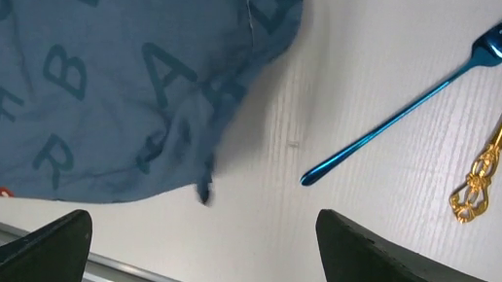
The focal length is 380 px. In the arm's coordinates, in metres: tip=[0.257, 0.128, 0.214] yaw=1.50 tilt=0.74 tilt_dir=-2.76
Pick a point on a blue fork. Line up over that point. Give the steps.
Blue fork: at (489, 50)
Spot straight below the gripper: (291, 138)
Error right in the picture ≈ 0.136 m
Error up in the picture ≈ 0.072 m
Picture right, in the arm's axes = (cos(yaw), sin(yaw)) = (cos(1.50), sin(1.50)) = (0.071, 0.997)
Picture up, in the arm's axes = (-sin(yaw), cos(yaw)) = (-0.997, 0.071)
Move = error right × picture right + error up × picture up = 0.136 × (0.071, 0.997) + 0.072 × (-0.997, 0.071) = (-0.062, 0.141) m
New position = tip + move = (0.257, 0.128) + (-0.062, 0.141) = (0.195, 0.269) m
Distance to move = √((-0.062)² + 0.141²) = 0.154 m
Lined up before the move (within 0.02 m)? 0.154 ≥ 0.02, so no
